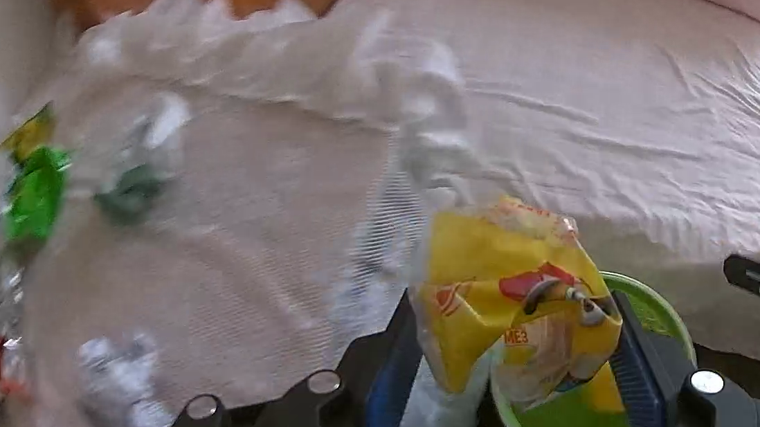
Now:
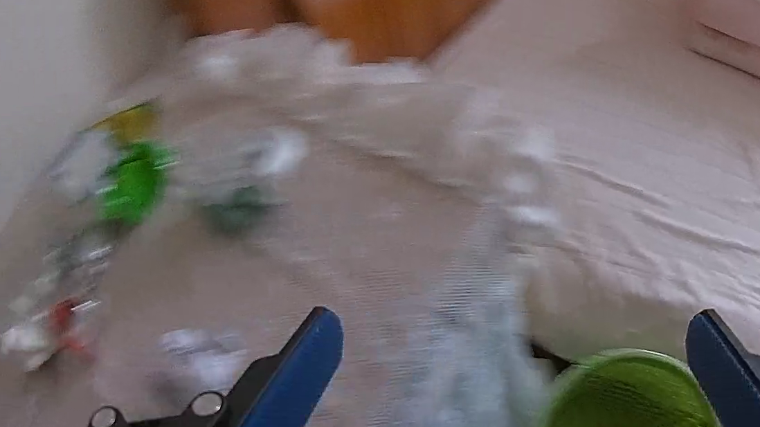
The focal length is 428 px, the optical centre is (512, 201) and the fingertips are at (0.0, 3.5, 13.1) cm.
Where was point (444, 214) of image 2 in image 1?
[348, 152]
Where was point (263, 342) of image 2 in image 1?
[177, 334]
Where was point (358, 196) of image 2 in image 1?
[256, 151]
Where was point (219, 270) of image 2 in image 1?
[125, 265]
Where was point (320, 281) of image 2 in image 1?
[223, 252]
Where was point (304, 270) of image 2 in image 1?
[207, 244]
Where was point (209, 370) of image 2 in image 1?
[127, 377]
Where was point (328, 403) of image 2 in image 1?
[257, 387]
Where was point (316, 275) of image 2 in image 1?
[219, 246]
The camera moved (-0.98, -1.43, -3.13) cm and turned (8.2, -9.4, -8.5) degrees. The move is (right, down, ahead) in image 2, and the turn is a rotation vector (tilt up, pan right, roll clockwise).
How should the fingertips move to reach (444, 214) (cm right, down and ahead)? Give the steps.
Match in image 1: (348, 152)
Lens distortion: too large to triangulate
Depth by eye ≈ 29.5 cm
Right of the camera = (x − centre x) × depth ÷ focal length = (444 − 512) × 29.5 ÷ 428 = -4.7 cm
Down from the camera = (y − centre y) × depth ÷ focal length = (214 − 201) × 29.5 ÷ 428 = 0.9 cm
Offset = (right, down, depth) − fingertips = (-4.7, 0.9, 29.5) − (0.0, 3.5, 13.1) = (-4.7, -2.6, 16.4) cm
Would closing now pinch that exact spot? no
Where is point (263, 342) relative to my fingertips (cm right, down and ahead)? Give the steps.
Match in image 1: (177, 334)
Lens distortion: too large to triangulate
Depth by eye ≈ 22.6 cm
Right of the camera ≈ -15.8 cm
Down from the camera ≈ 8.9 cm
Offset = (right, down, depth) − fingertips = (-15.8, 8.9, 22.6) − (0.0, 3.5, 13.1) = (-15.8, 5.4, 9.5) cm
Would closing now pinch that exact spot? no
